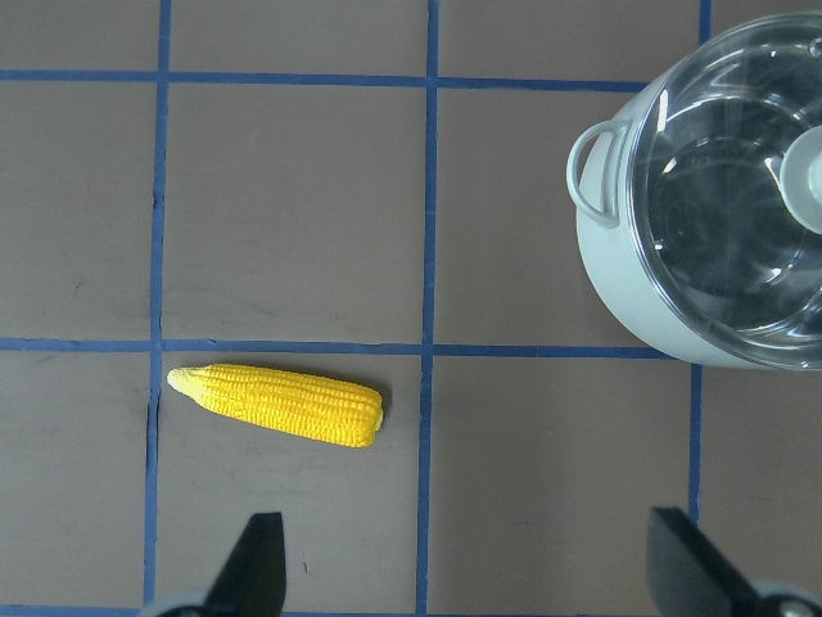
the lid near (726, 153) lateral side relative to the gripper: right
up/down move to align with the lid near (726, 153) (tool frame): up by 0.15 m
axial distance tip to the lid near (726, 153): 0.33 m
